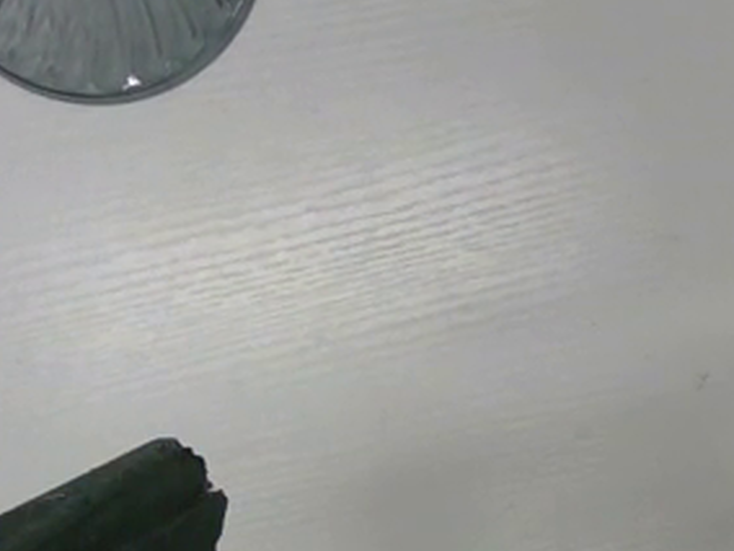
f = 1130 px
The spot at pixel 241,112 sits 39.4 cm from the camera.
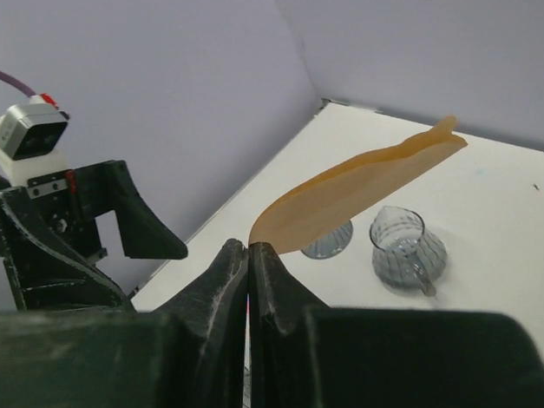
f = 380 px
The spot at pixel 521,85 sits 57.5 cm from the camera.
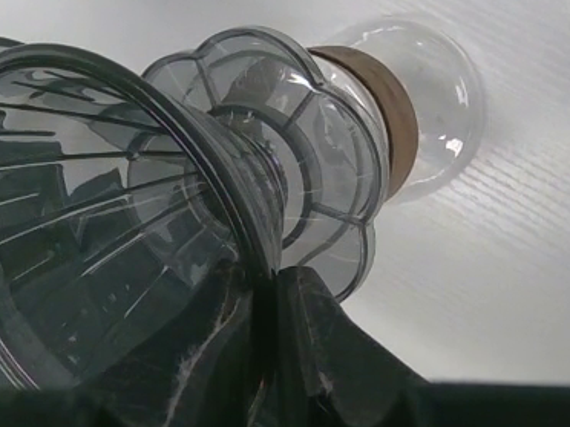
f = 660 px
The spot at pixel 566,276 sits 31.2 cm from the camera.
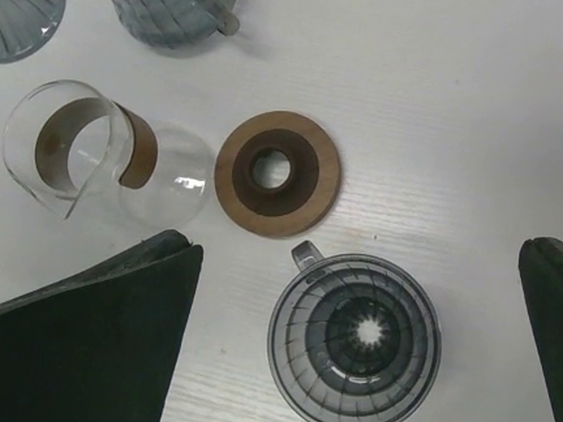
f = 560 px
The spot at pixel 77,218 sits 49.8 cm from the camera.
